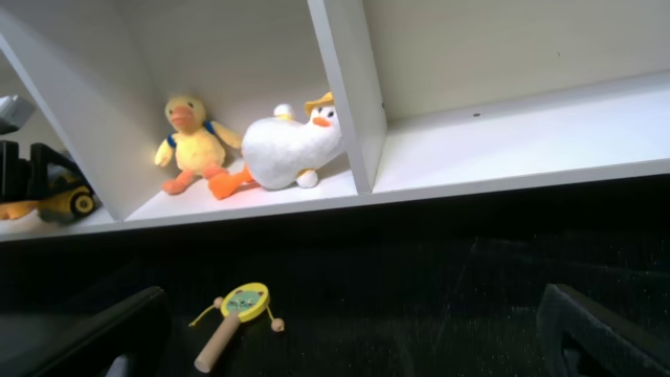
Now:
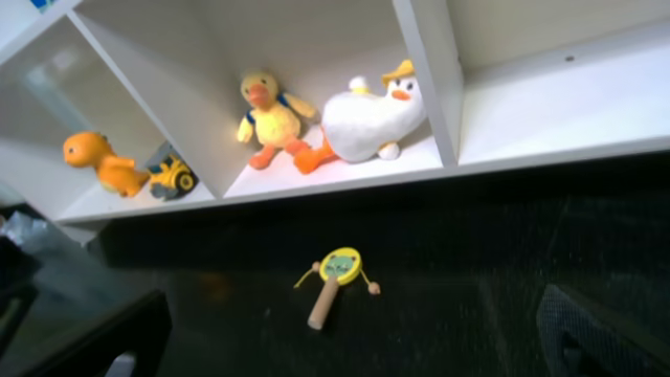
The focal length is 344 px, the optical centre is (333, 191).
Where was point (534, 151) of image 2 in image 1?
[441, 183]
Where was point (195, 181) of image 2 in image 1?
[95, 204]
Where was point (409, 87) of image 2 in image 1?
[330, 115]
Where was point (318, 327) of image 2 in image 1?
[206, 369]
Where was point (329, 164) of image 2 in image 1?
[246, 191]
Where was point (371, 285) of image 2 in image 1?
[275, 321]
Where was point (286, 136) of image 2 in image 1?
[207, 162]
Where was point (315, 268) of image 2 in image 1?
[217, 304]
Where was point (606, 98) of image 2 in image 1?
[504, 144]
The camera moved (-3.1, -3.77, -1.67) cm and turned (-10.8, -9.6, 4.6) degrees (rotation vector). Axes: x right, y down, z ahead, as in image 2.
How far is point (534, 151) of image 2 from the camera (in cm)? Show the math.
In image 1: (441, 183)
Lens distortion: small
With the camera's turn undone = (441, 183) rotated by (10.8, 9.6, -4.6) degrees = (509, 102)
Disparity in y = 102 − 151 = -49 px
Pixels from centre = 102 − 191 = -89 px
Depth = (focal length × move down − pixels from centre × move ahead) ÷ disparity = (344 × (-3.77) − (-89) × (-1.67)) ÷ (-49) = (-1296.88 − 148.63) ÷ (-49) = -1445.51 ÷ (-49) = 29.5 cm
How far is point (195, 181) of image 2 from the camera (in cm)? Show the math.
In image 1: (95, 204)
Lens distortion: small
With the camera's turn undone = (95, 204) rotated by (10.8, 9.6, -4.6) degrees = (170, 156)
Disparity in x = 170 − 195 = -25 px
Pixels from centre = 170 − 333 = -163 px
Depth = (focal length × move right − pixels from centre × move ahead) ÷ disparity = (344 × (-3.1) − (-163) × (-1.67)) ÷ (-25) = (-1066.4 − 272.21) ÷ (-25) = -1338.61 ÷ (-25) = 53.5 cm
